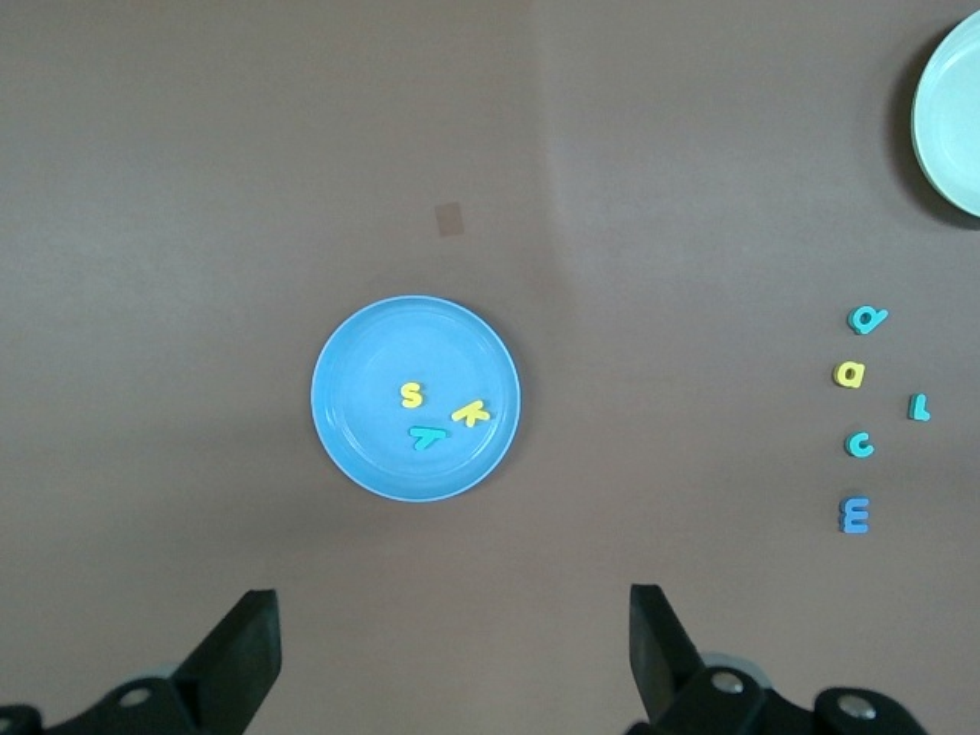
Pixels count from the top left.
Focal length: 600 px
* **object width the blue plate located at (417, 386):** 20 centimeters
